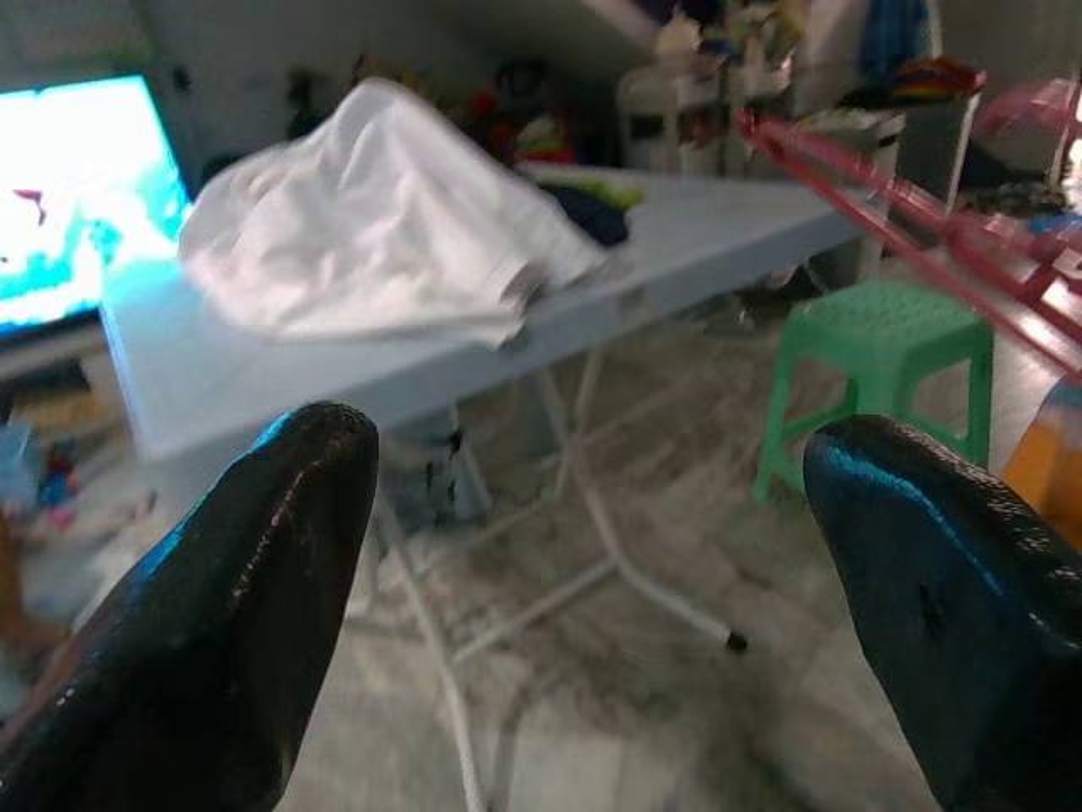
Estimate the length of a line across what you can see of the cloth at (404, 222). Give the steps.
Physical size ≈ 24.9 cm
Edge pixels: (267, 332), (487, 157)
Apparent size = sqrt((487 - 267)^2 + (332 - 157)^2) = 281 px
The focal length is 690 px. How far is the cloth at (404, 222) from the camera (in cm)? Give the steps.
Depth = focal length * physical size / apparent size = 690 * 24.9 / 281 = 61.1 cm
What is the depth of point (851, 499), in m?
0.090
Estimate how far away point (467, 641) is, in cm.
118.2
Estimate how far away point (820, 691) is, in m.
1.006
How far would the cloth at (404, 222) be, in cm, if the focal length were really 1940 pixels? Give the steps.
Depth = focal length * physical size / apparent size = 1940 * 24.9 / 281 = 171.9 cm
